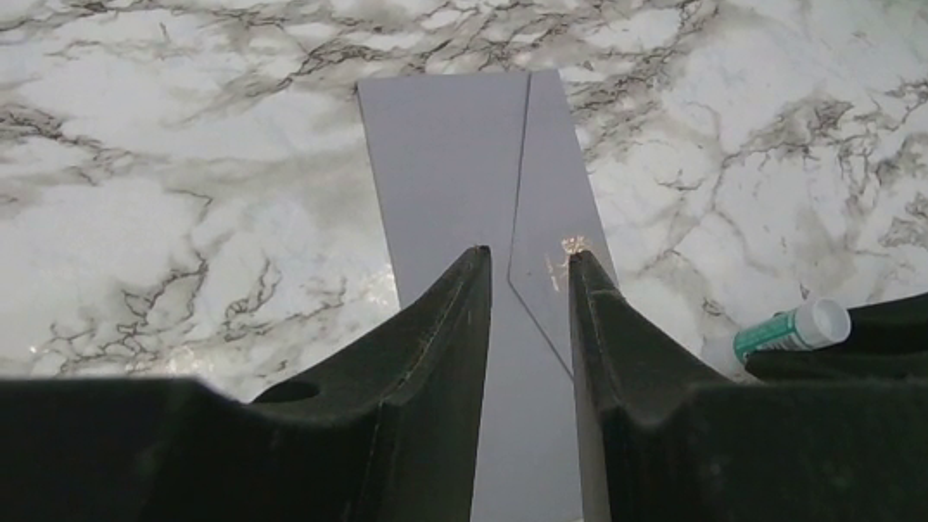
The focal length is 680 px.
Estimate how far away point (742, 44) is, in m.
0.448
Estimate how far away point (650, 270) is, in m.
0.359
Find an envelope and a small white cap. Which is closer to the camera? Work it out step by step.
Envelope: at (474, 154), depth ≈ 33.8 cm
Small white cap: at (823, 324), depth ≈ 28.8 cm
Comparison: 28.8 < 33.8
Answer: small white cap
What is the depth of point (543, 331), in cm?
32.1
